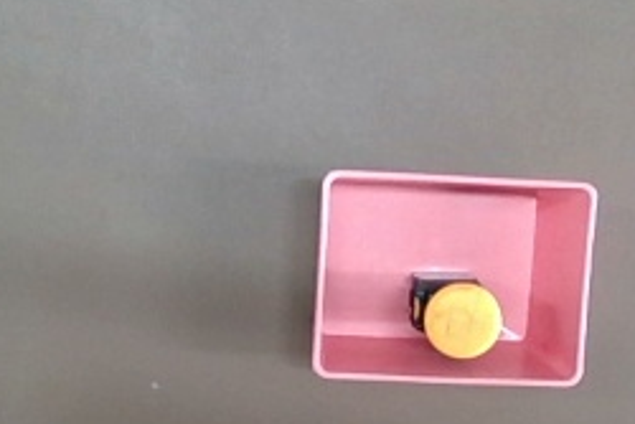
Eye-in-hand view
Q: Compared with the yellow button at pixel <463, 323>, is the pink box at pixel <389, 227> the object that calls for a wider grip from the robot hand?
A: yes
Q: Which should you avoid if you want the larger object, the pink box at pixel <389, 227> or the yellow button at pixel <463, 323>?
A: the yellow button
